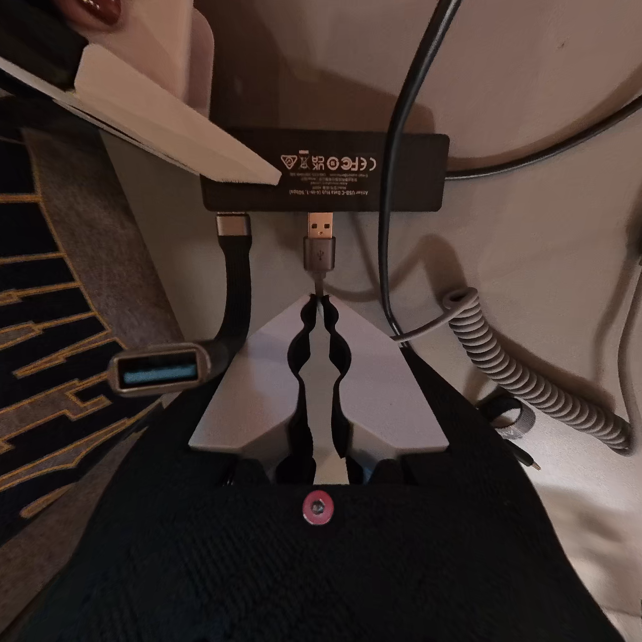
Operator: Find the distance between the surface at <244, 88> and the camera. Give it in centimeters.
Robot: 13.6
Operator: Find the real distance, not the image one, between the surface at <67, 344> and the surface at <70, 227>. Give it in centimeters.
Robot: 8.0
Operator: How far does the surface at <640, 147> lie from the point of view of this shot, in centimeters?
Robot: 11.2
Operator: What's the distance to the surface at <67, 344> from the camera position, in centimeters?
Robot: 17.9
